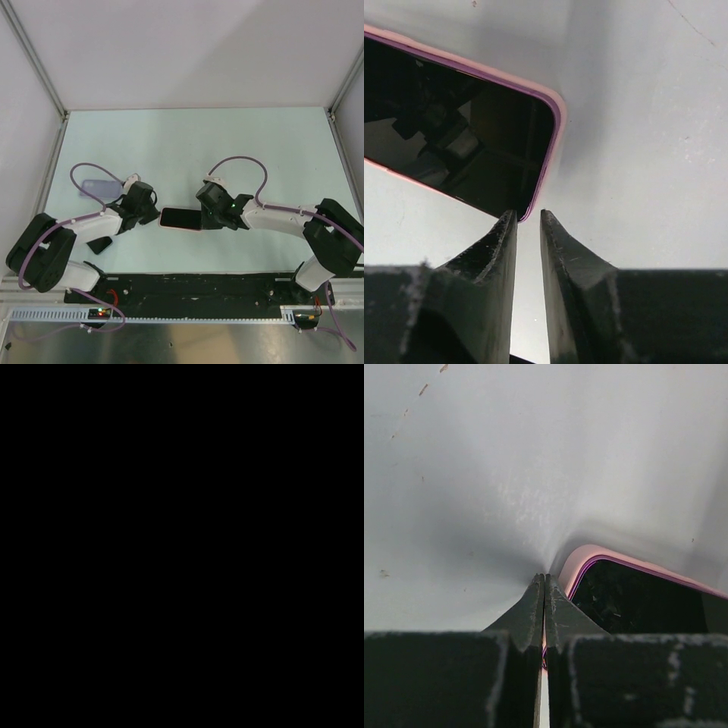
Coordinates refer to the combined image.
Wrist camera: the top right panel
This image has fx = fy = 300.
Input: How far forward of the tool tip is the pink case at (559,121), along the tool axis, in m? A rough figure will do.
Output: Something like 0.04 meters.
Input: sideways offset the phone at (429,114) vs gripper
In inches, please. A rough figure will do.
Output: My estimate is 2 inches to the left.
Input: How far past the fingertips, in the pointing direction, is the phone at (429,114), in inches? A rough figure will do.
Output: Around 2 inches to go.
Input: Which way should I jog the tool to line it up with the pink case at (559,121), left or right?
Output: From what I can see, right.
